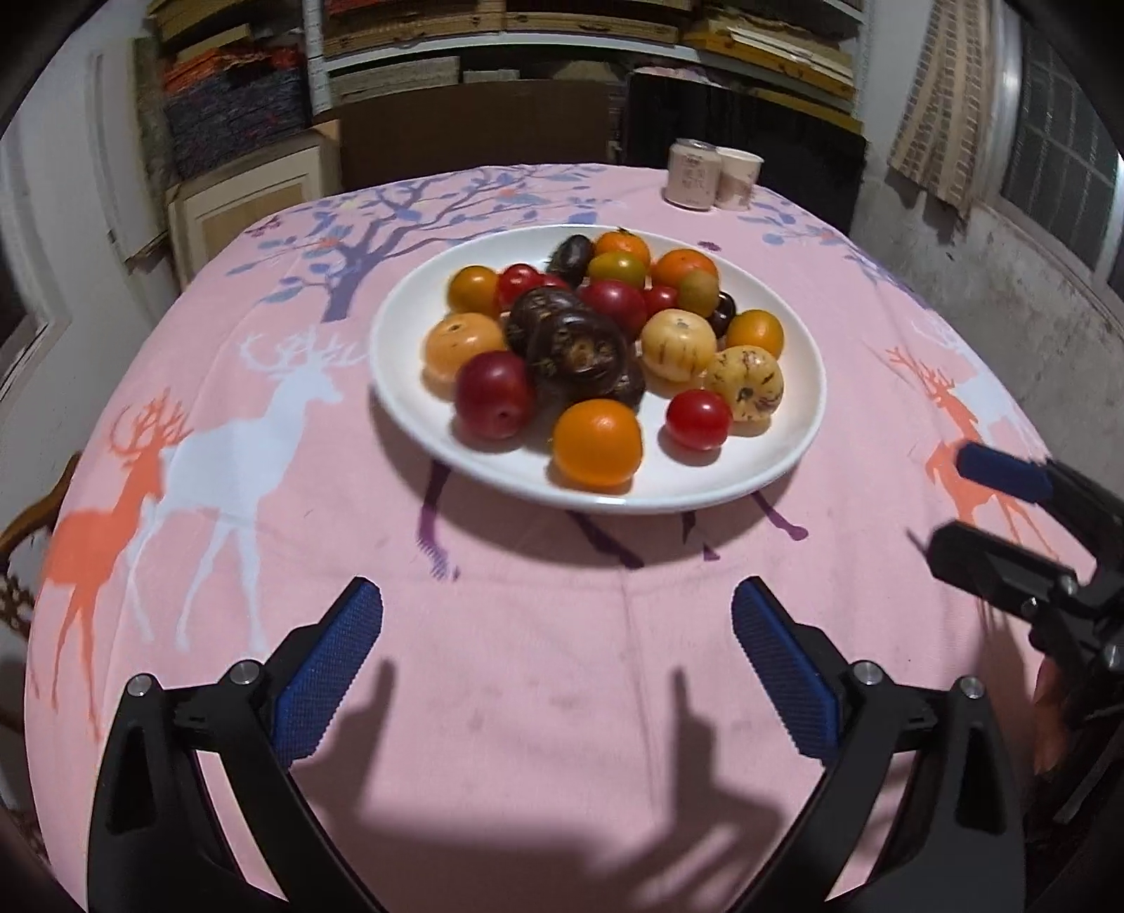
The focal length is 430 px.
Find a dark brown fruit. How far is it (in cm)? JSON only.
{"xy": [575, 353], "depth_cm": 16.9}
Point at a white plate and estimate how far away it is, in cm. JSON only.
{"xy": [395, 366], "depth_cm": 20.9}
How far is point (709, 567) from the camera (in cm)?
17.2
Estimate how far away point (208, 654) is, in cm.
12.7
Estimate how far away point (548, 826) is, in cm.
10.6
